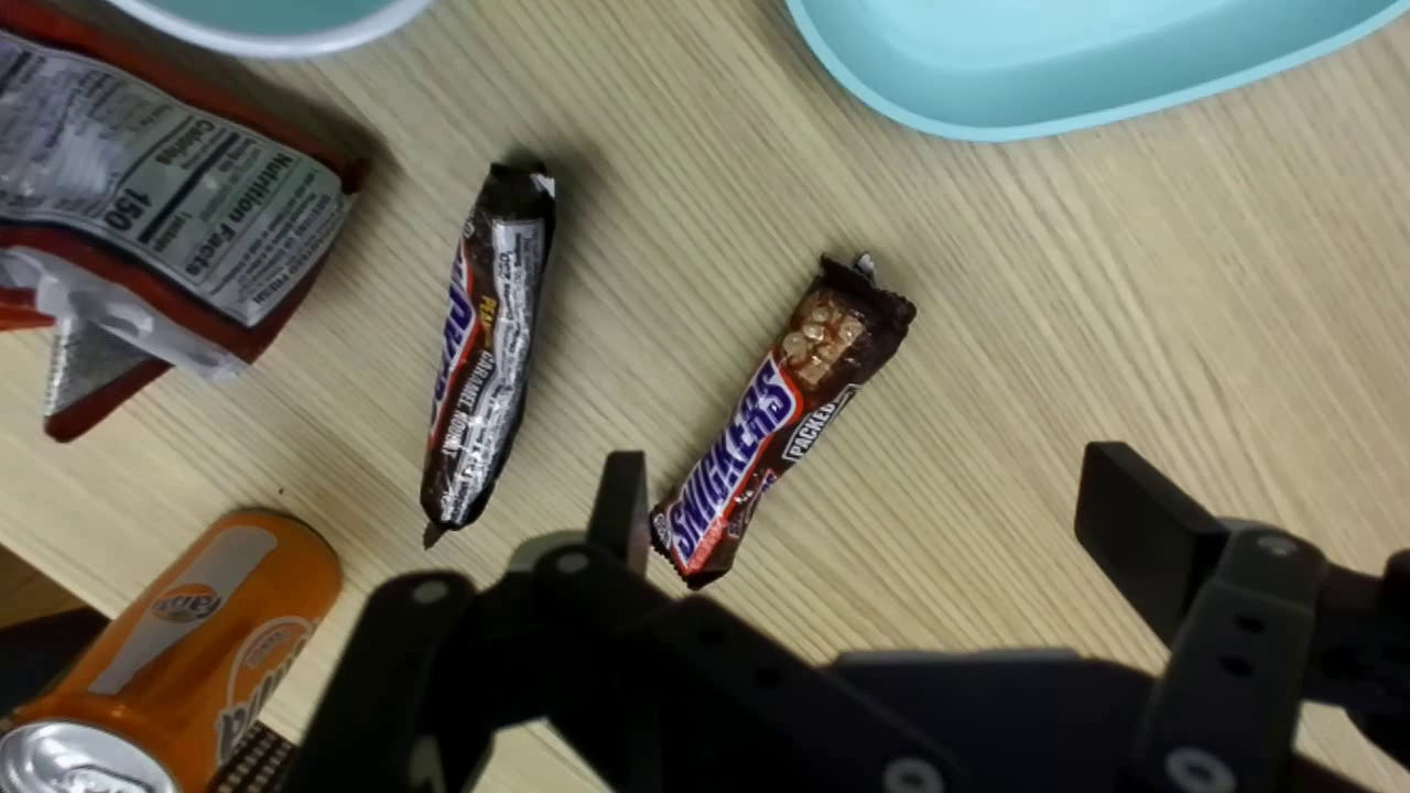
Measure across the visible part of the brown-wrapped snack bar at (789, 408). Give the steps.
Real span ≈ 12.0 cm
Opposite edges: (678, 572), (874, 283)
Span in the image = √((874 − 678)² + (572 − 283)²) = 349 px
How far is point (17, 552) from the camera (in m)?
0.33
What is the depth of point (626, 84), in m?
0.24
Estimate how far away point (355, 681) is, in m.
0.09
